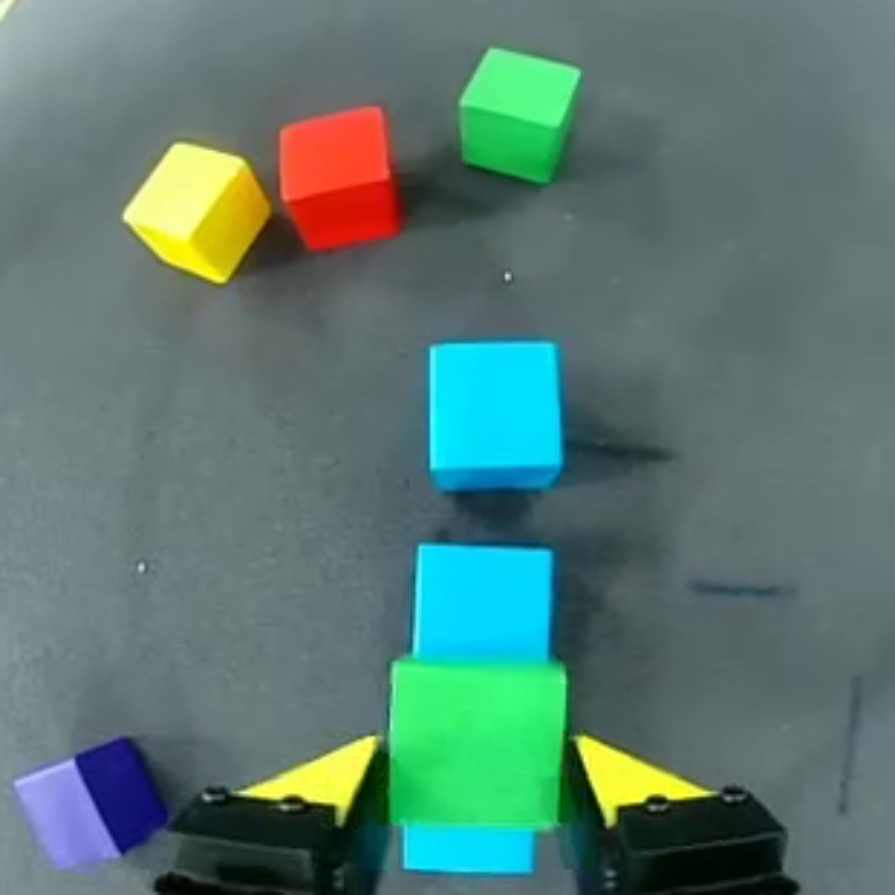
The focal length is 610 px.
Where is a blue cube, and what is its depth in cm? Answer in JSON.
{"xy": [495, 394], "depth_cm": 13.6}
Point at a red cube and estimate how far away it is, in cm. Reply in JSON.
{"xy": [336, 157], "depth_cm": 14.2}
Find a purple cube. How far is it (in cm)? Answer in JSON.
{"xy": [90, 806], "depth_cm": 12.3}
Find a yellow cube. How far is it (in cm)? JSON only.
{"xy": [200, 212], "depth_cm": 13.9}
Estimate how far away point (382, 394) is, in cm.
16.6
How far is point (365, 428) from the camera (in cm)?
16.5
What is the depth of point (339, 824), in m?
0.071
